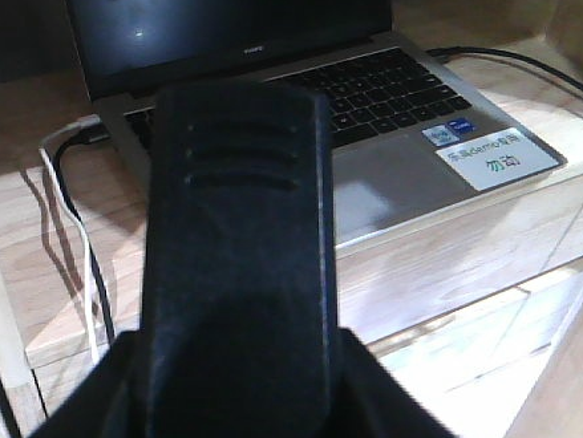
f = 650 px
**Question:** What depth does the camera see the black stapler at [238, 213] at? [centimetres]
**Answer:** 10.4

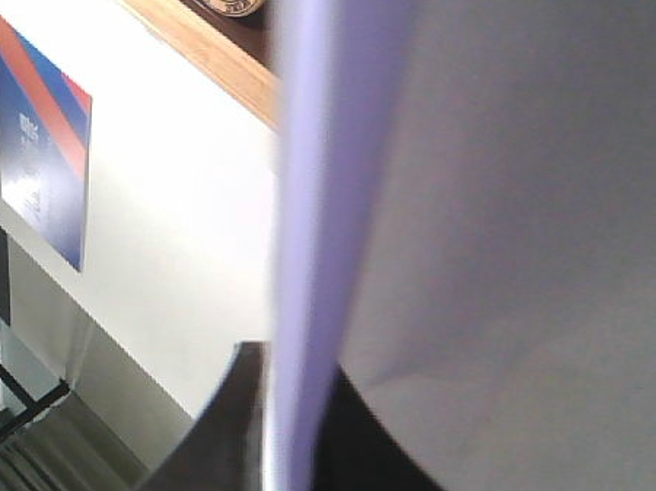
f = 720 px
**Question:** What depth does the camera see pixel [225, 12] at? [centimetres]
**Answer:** 97.2

